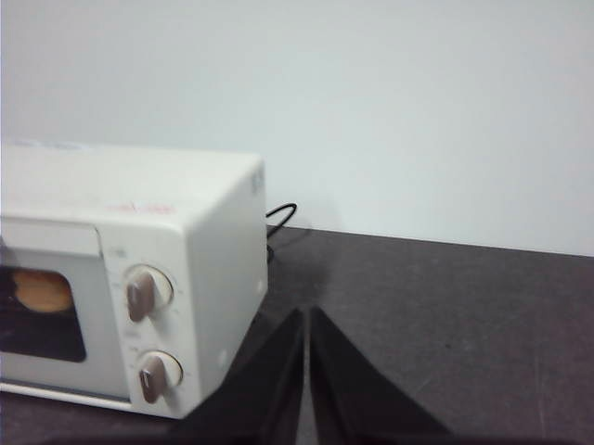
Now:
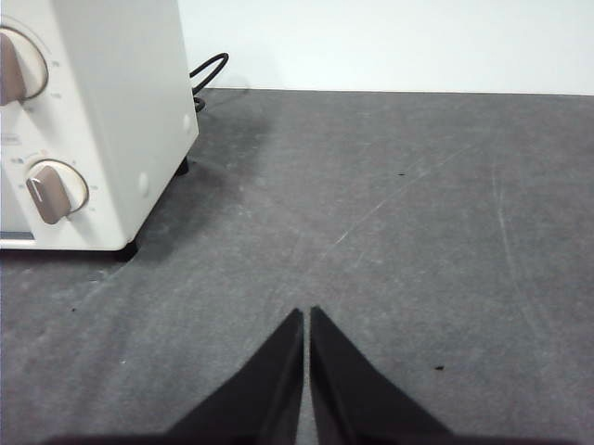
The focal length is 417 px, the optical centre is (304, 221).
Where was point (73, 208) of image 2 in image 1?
[168, 386]
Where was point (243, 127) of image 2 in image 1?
[304, 274]
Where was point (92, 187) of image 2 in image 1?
[186, 374]
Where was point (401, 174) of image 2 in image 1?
[447, 346]
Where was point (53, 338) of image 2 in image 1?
out of view
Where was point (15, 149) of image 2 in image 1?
[134, 341]
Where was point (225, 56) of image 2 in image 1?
[294, 206]
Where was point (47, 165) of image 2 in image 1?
[157, 356]
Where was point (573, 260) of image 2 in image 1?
out of view
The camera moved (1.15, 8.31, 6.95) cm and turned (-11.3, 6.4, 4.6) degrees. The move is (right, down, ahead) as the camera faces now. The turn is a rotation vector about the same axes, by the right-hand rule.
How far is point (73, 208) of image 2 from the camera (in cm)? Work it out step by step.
Same point in image 1: (168, 386)
Lens distortion: small
Corrected for the turn = (168, 386) rotated by (11.3, -6.4, -4.6) degrees = (135, 313)
Disparity in y = 313 - 208 = 105 px
Pixels from centre = 313 - 221 = 92 px
Depth = (focal length · move down - pixels from centre · move ahead) / disparity = (417 · 8.31 - 92 · 6.95) / 105 = (3465.27 - 639.4) / 105 = 2825.87 / 105 = 26.9 cm
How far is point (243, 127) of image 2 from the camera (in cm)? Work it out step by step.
Same point in image 1: (304, 274)
Lens distortion: small
Corrected for the turn = (304, 274) rotated by (11.3, -6.4, -4.6) degrees = (258, 193)
Disparity in y = 193 - 127 = 66 px
Pixels from centre = 193 - 221 = -28 px
Depth = (focal length · move down - pixels from centre · move ahead) / disparity = (417 · 8.31 - (-28) · 6.95) / 66 = (3465.27 - (-194.6)) / 66 = 3659.87 / 66 = 55.5 cm
